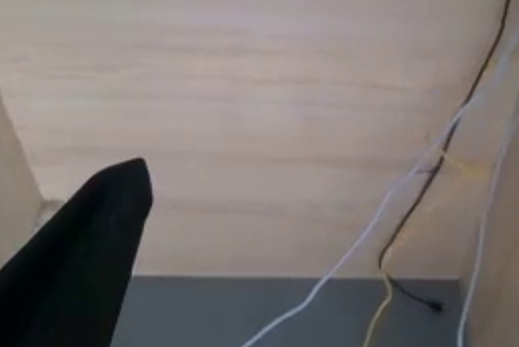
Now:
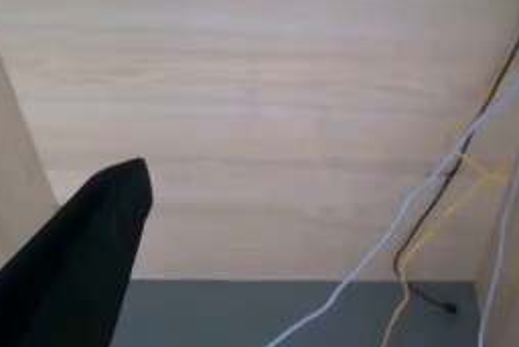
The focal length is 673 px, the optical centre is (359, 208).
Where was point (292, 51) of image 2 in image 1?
[272, 48]
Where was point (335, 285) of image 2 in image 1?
[315, 281]
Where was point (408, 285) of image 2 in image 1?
[391, 282]
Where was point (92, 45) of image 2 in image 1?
[72, 41]
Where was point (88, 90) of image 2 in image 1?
[70, 85]
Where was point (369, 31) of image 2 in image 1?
[348, 28]
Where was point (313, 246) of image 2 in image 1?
[297, 243]
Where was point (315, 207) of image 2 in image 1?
[298, 204]
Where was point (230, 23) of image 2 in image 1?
[208, 19]
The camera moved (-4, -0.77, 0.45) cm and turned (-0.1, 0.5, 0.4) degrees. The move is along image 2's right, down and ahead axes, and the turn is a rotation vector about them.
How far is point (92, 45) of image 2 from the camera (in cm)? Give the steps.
In image 1: (72, 41)
Lens distortion: small
Without the rotation = (72, 41) rotated by (0.1, -0.5, -0.4) degrees = (64, 41)
Shift in x = 64 - 92 = -28 px
Pixels from centre = 64 - 359 = -295 px
Depth = (focal length · move right - pixels from centre · move ahead) / shift = (673 · (-4) - (-295) · 0.45) / (-28) = (-2692 - (-132.75)) / (-28) = -2559.25 / (-28) = 91.4 cm
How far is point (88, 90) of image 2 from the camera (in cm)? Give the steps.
In image 1: (70, 85)
Lens distortion: small
Without the rotation = (70, 85) rotated by (0.1, -0.5, -0.4) degrees = (62, 85)
Shift in x = 62 - 88 = -26 px
Pixels from centre = 62 - 359 = -297 px
Depth = (focal length · move right - pixels from centre · move ahead) / shift = (673 · (-4) - (-297) · 0.45) / (-26) = (-2692 - (-133.65)) / (-26) = -2558.35 / (-26) = 98.4 cm
